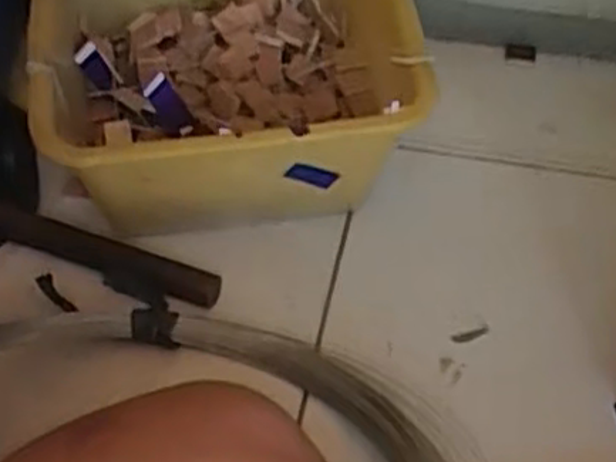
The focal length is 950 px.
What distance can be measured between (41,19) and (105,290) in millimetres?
200

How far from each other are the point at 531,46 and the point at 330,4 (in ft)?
0.58

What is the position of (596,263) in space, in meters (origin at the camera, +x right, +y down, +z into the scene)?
(0.221, 0.026, 0.737)

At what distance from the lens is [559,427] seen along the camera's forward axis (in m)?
0.65

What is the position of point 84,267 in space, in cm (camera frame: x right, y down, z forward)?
(-16.4, 2.8, 69.8)

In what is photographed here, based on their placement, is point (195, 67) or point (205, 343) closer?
point (205, 343)

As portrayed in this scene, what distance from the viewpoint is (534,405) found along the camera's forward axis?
673mm

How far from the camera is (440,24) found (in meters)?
0.84

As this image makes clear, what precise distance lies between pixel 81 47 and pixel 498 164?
33.8 cm

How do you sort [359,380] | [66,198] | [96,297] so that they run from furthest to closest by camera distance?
[66,198], [96,297], [359,380]

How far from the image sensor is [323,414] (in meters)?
0.62

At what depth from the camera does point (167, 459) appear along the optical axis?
0.43 meters

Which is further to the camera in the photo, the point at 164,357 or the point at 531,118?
the point at 531,118

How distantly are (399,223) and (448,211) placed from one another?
42mm

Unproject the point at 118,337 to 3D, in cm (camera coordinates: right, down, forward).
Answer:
(-12.9, 7.3, 64.4)

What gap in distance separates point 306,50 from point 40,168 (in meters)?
0.22

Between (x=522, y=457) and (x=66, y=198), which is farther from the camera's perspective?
(x=66, y=198)

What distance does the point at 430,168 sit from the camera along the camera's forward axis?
77.7 cm

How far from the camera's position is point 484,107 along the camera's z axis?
803 millimetres

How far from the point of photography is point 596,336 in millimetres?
701

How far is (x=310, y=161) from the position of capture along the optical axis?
649 millimetres

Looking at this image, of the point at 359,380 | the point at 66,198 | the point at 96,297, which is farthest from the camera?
the point at 66,198

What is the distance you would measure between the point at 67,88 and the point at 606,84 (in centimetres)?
44.6
